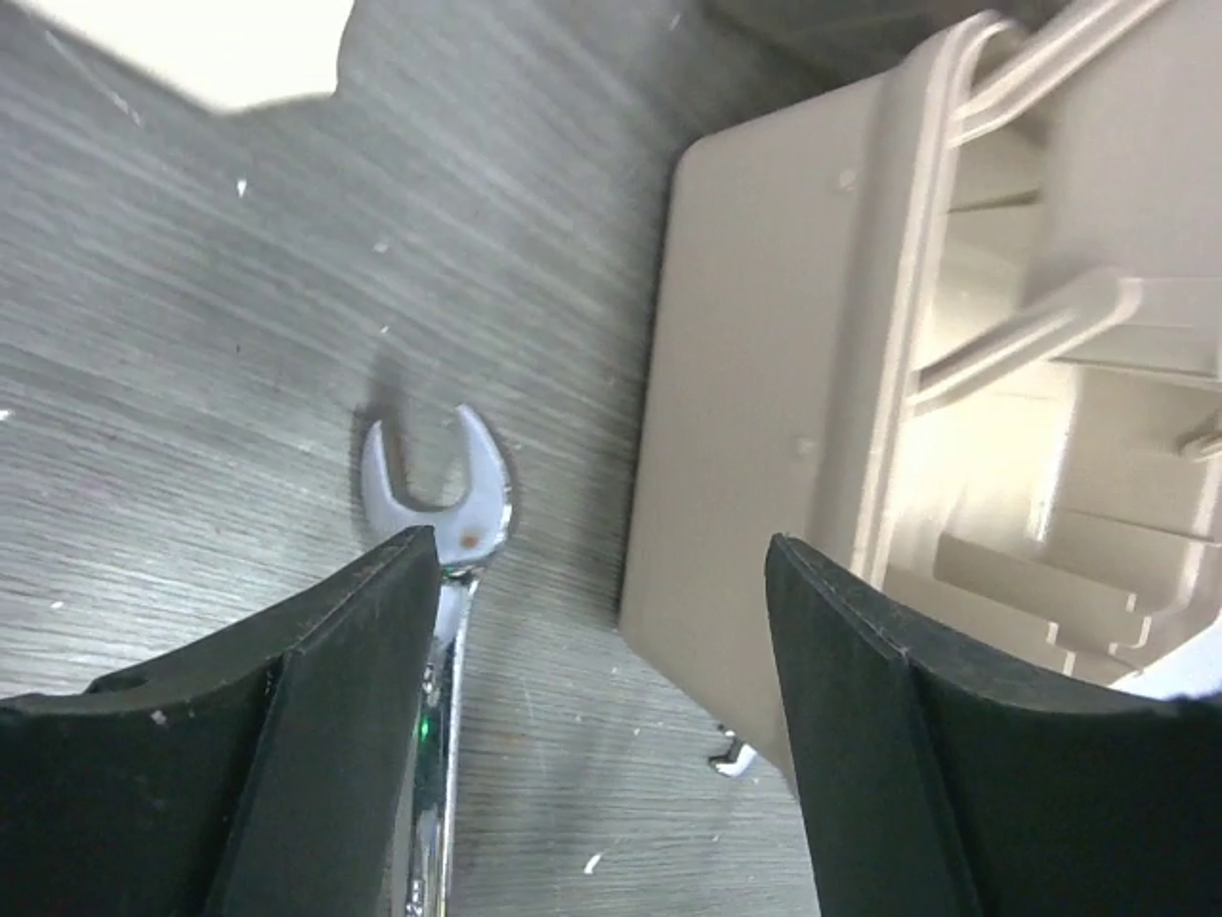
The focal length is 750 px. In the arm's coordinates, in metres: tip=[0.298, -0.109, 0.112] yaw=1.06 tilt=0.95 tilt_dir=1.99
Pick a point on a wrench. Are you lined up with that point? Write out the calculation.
Wrench: pixel (472, 526)
Spot straight below the gripper: (398, 475)
Error right in the image ≈ 0.018 m
Error up in the image ≈ -0.016 m
Image right, in the arm's axes = (cos(yaw), sin(yaw)) = (cos(1.06), sin(1.06)) = (0.489, 0.872)
Image up, in the arm's axes = (-sin(yaw), cos(yaw)) = (-0.872, 0.489)
Move = error right × image right + error up × image up = 0.018 × (0.489, 0.872) + (-0.016) × (-0.872, 0.489) = (0.023, 0.008) m
New position = tip + move = (0.298, -0.109) + (0.023, 0.008) = (0.321, -0.101) m
Length of the move = √(0.023² + 0.008²) = 0.024 m
Lined up (within 0.02 m)? 0.024 ≥ 0.02, so no
